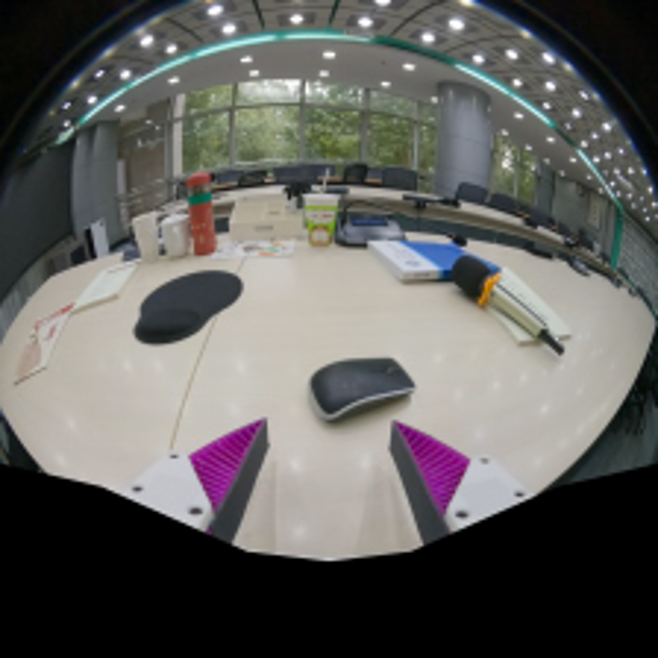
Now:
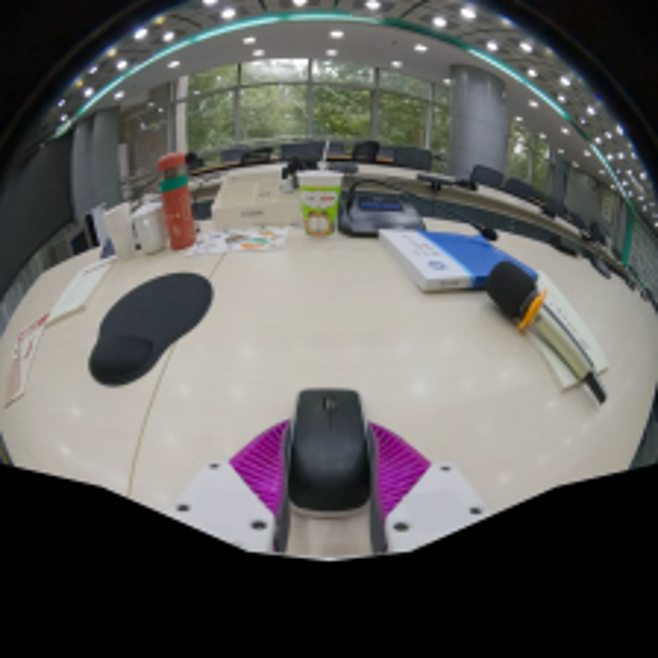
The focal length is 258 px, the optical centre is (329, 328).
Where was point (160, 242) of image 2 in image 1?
[184, 248]
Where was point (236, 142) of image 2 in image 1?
[230, 163]
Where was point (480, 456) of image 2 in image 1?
[448, 376]
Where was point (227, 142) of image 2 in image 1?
[220, 163]
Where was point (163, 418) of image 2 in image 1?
[214, 358]
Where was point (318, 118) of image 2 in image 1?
[309, 140]
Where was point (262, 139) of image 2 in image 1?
[254, 161]
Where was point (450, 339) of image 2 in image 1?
[422, 310]
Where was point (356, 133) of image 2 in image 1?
[346, 155]
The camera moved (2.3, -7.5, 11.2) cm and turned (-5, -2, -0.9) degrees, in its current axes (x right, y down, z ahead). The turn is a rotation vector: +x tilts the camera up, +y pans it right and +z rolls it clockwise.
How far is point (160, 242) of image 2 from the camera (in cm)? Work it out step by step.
Same point in image 1: (184, 248)
Lens distortion: too large to triangulate
Estimated depth: about 47.3 cm
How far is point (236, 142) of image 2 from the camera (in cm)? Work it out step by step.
Same point in image 1: (230, 163)
Lens distortion: too large to triangulate
Estimated depth: about 369.2 cm
